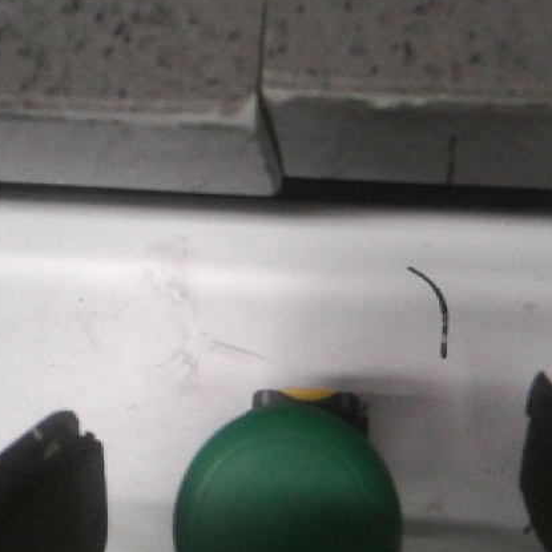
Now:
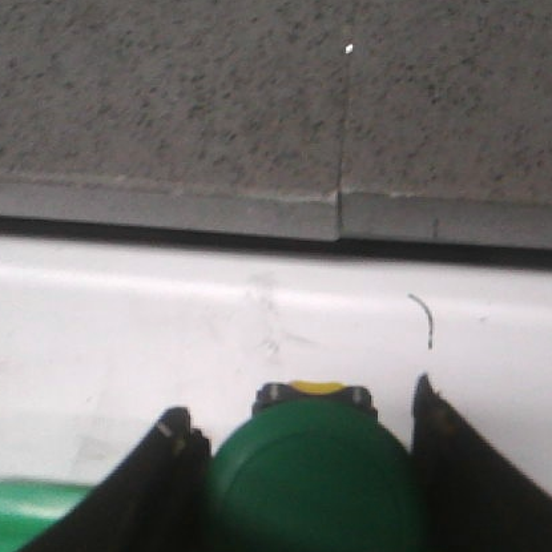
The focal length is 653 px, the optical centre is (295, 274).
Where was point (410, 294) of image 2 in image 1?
[411, 268]
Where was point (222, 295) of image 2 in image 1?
[106, 279]
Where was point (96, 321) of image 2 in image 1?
out of view
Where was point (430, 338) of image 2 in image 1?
[443, 340]
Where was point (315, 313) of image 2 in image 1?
[257, 303]
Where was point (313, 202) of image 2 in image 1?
[202, 124]
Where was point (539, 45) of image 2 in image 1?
out of view
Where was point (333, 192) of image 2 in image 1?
[249, 97]
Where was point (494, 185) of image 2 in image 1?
out of view
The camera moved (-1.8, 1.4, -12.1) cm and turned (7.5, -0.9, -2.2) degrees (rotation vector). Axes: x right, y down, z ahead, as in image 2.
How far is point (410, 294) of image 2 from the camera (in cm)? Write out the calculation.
In image 1: (411, 268)
Lens distortion: small
Without the rotation = (411, 268) rotated by (-7.5, 0.9, 2.2) degrees = (421, 359)
Parallax in y = 359 − 294 = 65 px
Pixels from centre = 359 − 274 = 85 px
Depth = (focal length × move down − pixels from centre × move ahead) / parallax = (653 × 1.4 − 85 × (-12.1)) / 65 = (914.2 − (-1028.5)) / 65 = 1942.7 / 65 = 29.9 cm
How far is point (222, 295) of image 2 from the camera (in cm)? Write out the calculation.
In image 1: (106, 279)
Lens distortion: small
Without the rotation = (106, 279) rotated by (-7.5, 0.9, 2.2) degrees = (114, 358)
Parallax in x = 114 − 222 = -108 px
Pixels from centre = 114 − 295 = -181 px
Depth = (focal length × move right − pixels from centre × move ahead) / parallax = (653 × (-1.8) − (-181) × (-12.1)) / (-108) = (-1175.4 − 2190.1) / (-108) = -3365.5 / (-108) = 31.2 cm
